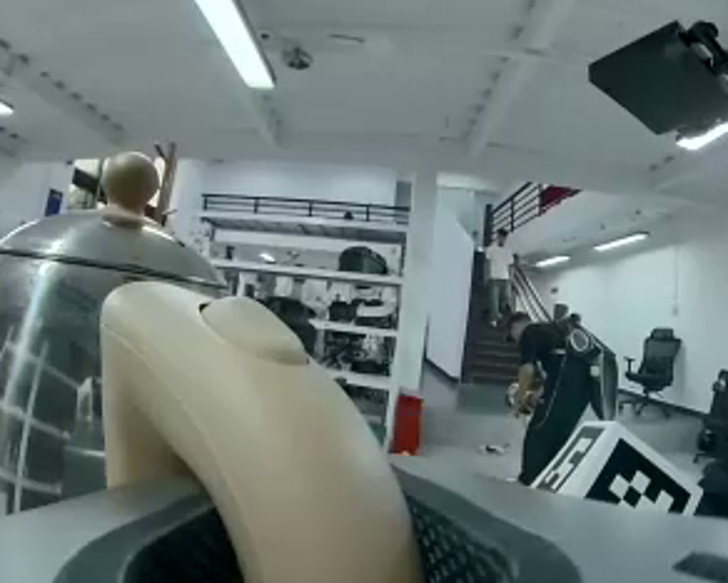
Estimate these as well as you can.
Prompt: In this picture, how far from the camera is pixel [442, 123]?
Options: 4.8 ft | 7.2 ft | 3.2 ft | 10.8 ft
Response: 10.8 ft

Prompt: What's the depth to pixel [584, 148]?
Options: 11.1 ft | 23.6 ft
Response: 11.1 ft

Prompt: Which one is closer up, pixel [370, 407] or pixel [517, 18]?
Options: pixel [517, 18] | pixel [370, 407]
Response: pixel [517, 18]

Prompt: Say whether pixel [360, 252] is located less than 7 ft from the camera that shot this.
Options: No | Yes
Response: No

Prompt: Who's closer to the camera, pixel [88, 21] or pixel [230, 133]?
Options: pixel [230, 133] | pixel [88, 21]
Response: pixel [88, 21]

